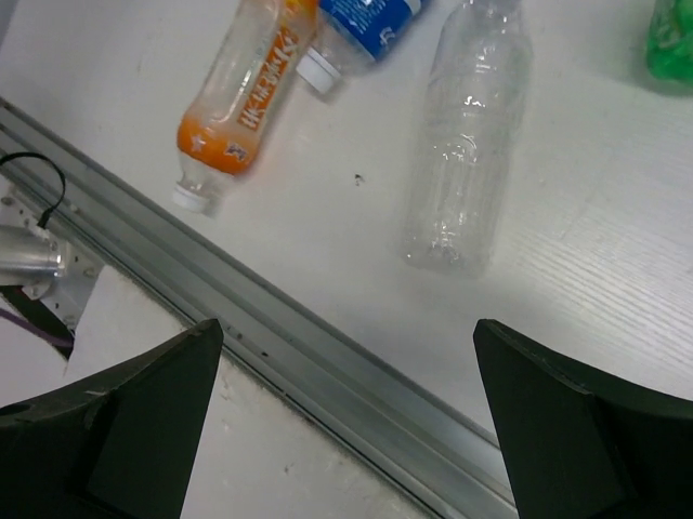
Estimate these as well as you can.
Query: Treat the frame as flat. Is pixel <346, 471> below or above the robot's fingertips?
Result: below
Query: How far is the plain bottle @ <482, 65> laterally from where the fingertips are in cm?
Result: 10.1 right
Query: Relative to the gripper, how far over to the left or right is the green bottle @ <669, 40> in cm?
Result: 17.7 right
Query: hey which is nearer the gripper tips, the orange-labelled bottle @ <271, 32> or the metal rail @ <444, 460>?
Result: metal rail
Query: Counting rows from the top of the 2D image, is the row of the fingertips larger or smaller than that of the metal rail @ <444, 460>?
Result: smaller
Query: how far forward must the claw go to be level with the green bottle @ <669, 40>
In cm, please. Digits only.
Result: 16.1
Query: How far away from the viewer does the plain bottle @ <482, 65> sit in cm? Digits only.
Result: 31.4
